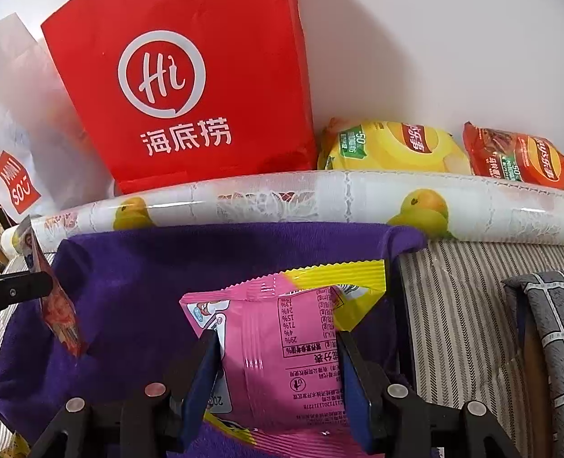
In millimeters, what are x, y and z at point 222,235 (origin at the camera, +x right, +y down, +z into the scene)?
(-48, 4, 219)

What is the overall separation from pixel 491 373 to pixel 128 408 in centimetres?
21.3

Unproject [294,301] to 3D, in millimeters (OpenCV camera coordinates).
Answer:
(5, 28, 105)

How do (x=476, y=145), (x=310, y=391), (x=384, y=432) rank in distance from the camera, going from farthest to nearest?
(x=476, y=145) > (x=310, y=391) > (x=384, y=432)

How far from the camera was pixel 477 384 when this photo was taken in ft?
0.434

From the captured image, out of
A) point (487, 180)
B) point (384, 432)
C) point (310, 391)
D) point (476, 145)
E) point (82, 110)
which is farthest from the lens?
point (476, 145)

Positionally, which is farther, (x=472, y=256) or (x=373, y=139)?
(x=373, y=139)

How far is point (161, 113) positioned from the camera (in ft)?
0.718

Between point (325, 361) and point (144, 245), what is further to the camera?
point (144, 245)

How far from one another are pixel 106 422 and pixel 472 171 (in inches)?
13.64

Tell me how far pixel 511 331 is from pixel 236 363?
20.7 centimetres

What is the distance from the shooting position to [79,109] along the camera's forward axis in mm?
211

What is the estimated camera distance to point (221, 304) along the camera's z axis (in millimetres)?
118

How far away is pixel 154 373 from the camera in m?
0.164

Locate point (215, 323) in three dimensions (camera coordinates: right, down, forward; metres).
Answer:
(-0.028, 0.040, 0.111)

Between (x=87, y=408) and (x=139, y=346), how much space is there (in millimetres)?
143

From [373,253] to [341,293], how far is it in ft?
0.240

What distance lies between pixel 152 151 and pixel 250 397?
0.805 ft

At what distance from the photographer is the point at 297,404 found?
86 mm

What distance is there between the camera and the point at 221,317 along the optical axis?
0.110 meters

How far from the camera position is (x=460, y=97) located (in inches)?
10.55

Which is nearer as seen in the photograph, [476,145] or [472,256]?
[472,256]

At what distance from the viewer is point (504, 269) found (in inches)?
7.50
